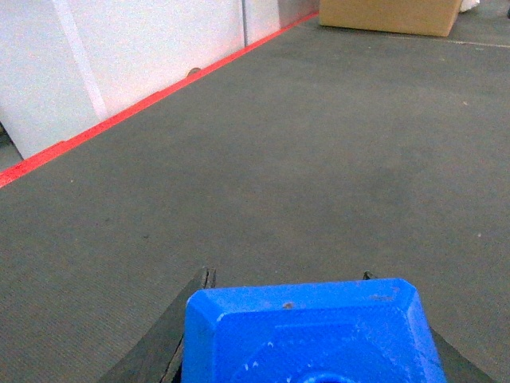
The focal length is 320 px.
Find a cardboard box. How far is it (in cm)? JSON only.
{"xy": [433, 17], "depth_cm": 105.5}
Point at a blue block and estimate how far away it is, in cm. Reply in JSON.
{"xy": [362, 331], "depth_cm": 5.9}
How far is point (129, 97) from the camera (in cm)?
74.0
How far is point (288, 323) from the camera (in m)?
0.059
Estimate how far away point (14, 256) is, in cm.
39.1
